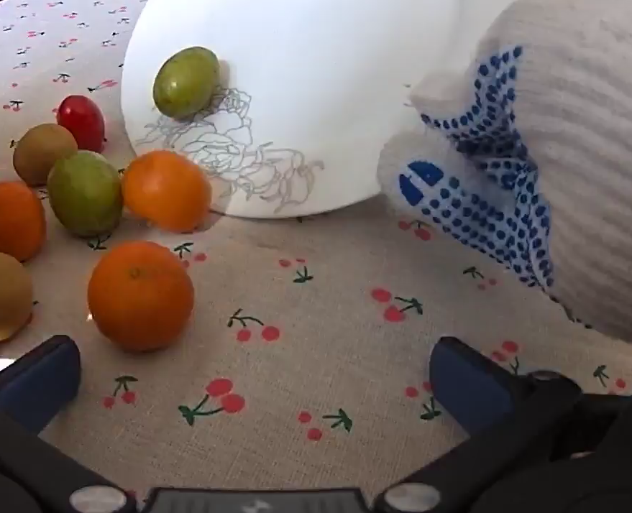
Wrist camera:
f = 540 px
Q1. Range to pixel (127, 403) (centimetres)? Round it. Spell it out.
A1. Fourteen centimetres

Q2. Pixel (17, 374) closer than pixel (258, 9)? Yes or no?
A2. Yes

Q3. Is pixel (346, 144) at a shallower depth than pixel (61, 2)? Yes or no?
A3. Yes

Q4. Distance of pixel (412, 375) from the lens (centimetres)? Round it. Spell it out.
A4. Sixteen centimetres

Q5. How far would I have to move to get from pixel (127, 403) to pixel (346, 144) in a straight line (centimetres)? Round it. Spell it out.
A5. Twelve centimetres

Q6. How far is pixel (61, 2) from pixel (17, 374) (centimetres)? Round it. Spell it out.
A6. Forty-two centimetres

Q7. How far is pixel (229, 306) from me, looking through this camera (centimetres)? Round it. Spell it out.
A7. Seventeen centimetres

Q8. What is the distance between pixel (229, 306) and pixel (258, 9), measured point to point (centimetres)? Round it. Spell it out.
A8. Fourteen centimetres

